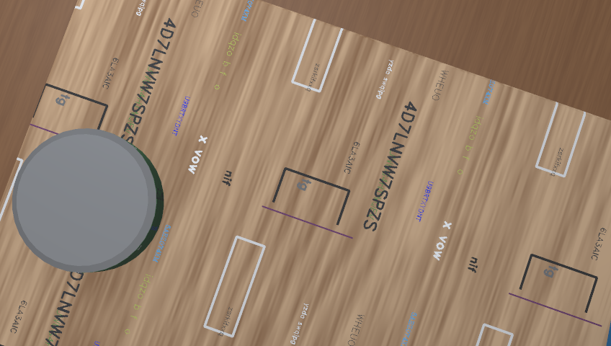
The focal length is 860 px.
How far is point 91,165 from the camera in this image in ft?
1.660

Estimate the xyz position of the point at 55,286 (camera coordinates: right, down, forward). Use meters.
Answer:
(-0.155, 0.070, 0.535)

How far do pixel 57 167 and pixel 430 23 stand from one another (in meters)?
0.940

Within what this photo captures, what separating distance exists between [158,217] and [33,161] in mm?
79

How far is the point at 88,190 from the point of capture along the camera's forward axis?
505 mm

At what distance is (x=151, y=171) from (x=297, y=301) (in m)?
0.119

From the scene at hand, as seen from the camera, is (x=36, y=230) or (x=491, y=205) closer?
(x=36, y=230)

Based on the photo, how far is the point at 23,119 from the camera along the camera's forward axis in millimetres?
1343

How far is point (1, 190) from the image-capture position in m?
1.334

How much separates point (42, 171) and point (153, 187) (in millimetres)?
66

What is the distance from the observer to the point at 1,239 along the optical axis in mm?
537

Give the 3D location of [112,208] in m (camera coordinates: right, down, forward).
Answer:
(-0.112, 0.021, 0.503)

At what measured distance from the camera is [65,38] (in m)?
0.549

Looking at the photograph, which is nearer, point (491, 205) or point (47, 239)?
point (47, 239)

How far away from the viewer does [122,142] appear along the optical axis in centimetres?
50.9

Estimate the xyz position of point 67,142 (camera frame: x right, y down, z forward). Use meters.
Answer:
(-0.140, -0.018, 0.507)

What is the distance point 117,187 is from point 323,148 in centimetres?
12.8

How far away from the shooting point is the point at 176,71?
1.792 feet

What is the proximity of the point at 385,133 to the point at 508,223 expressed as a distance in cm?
9.4

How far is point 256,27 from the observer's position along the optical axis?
0.548 m
